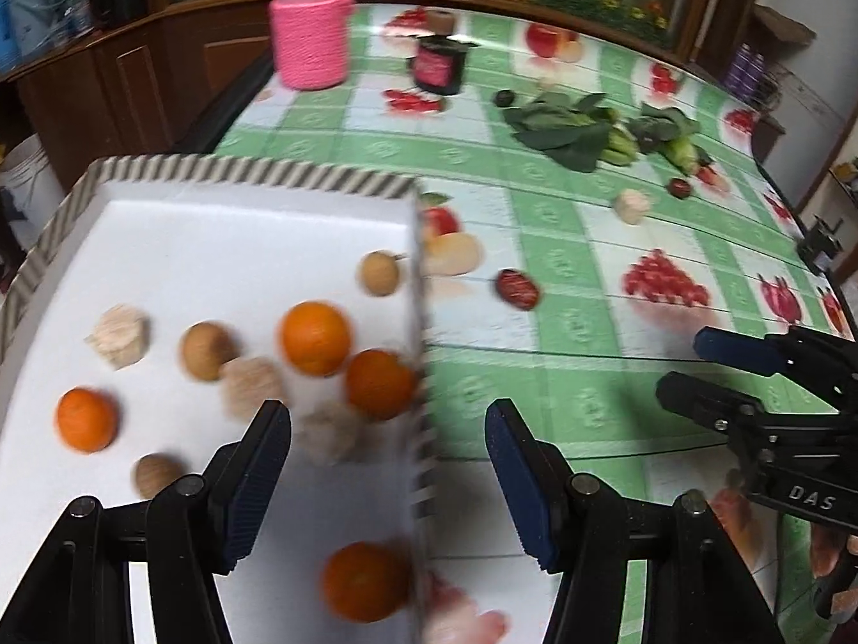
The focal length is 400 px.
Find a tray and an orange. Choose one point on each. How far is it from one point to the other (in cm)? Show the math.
Tray: pixel (233, 241), depth ≈ 22.1 cm
Orange: pixel (315, 333), depth ≈ 16.3 cm
Difference in the image plane ≈ 7.9 cm
Depth difference = 22.1 - 16.3 = 5.8 cm
Distance = sqrt(difference in the image plane^2 + depth difference^2) = sqrt(7.9^2 + 5.8^2) = 9.8 cm
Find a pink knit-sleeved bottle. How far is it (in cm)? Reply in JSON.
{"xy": [311, 7], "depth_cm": 28.5}
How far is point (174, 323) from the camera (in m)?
0.185
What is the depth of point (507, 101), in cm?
36.1
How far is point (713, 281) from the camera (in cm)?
24.8
